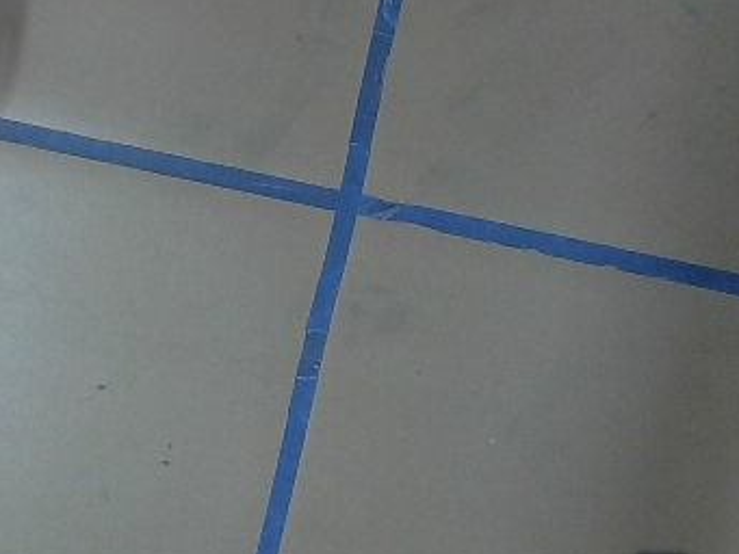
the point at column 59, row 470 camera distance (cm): 47.0
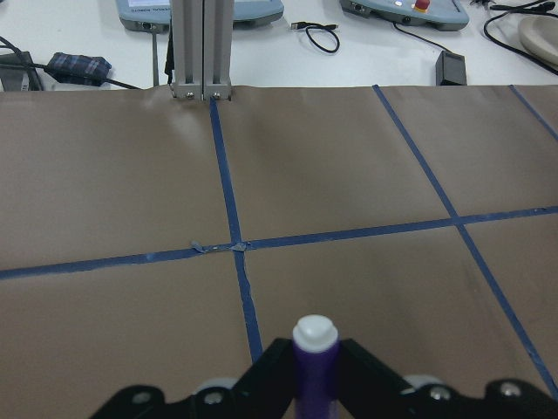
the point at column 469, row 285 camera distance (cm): 39.3
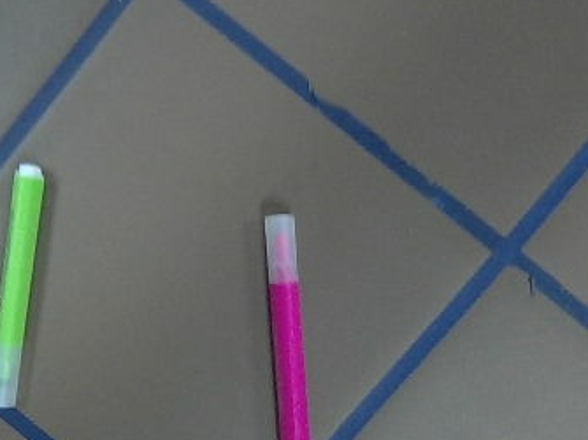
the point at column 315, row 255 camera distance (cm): 43.2
